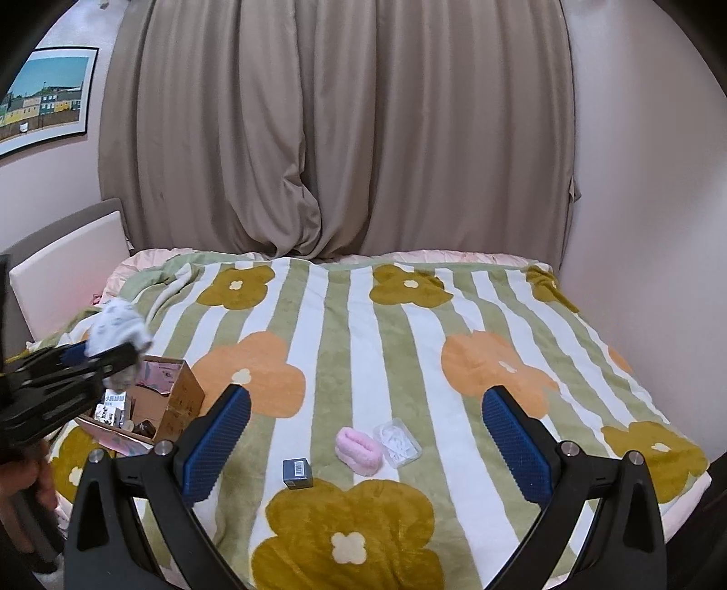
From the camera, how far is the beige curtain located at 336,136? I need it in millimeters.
About 843 mm.

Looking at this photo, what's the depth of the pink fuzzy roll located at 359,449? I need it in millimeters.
About 367 mm.

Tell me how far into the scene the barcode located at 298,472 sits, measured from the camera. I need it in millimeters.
About 345 mm.

